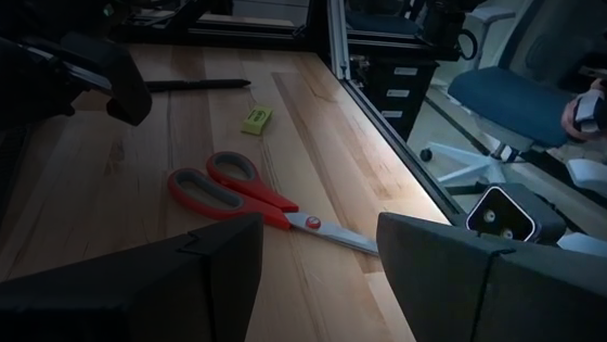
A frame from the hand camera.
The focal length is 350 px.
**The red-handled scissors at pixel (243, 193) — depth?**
27.4 cm

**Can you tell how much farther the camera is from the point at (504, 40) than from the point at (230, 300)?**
163.7 cm

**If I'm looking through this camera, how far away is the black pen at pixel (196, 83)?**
41.4 cm

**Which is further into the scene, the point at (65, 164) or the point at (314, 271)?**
the point at (65, 164)

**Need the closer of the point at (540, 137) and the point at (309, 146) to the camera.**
the point at (309, 146)

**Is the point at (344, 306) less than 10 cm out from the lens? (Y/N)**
N

